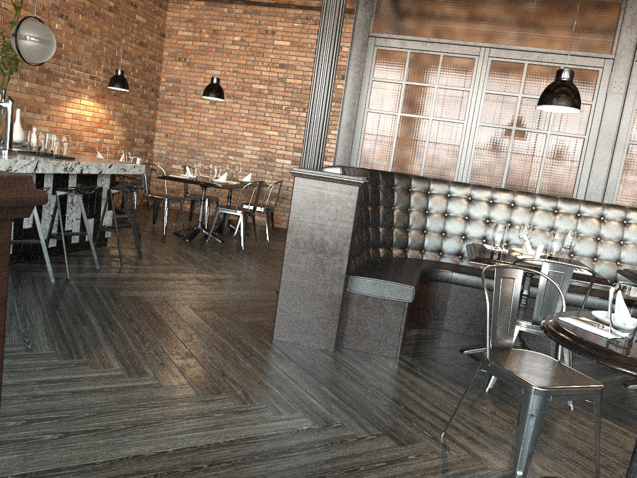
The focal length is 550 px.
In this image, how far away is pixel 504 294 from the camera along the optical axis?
8.78 ft

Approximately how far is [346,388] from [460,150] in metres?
3.01

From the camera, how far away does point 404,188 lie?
15.7ft

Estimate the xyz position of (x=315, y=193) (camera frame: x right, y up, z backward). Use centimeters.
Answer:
(-2, 29, -353)

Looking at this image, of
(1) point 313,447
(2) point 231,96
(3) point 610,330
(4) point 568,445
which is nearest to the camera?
(3) point 610,330

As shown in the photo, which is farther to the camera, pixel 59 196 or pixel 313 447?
pixel 59 196

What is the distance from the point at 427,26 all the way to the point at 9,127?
379 cm

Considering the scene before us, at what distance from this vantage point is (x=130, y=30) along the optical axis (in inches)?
333

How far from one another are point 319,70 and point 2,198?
13.8ft

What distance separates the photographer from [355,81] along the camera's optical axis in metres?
5.44

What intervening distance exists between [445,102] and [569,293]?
7.01 feet

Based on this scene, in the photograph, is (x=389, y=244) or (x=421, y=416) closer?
(x=421, y=416)

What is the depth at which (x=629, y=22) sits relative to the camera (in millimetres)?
4824

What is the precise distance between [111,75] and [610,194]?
6879 mm

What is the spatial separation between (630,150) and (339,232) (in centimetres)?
310

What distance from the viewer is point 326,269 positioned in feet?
11.7

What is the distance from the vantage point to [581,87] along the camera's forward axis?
4.97m

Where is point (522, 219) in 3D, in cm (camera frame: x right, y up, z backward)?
(176, 17, -474)

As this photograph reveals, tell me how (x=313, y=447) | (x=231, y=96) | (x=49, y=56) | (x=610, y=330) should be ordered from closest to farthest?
(x=610, y=330) → (x=313, y=447) → (x=49, y=56) → (x=231, y=96)

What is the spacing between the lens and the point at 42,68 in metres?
6.85

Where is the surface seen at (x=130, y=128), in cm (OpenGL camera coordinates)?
(-303, 178, -888)

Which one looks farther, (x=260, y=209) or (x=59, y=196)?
(x=260, y=209)

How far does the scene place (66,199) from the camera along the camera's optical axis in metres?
5.10
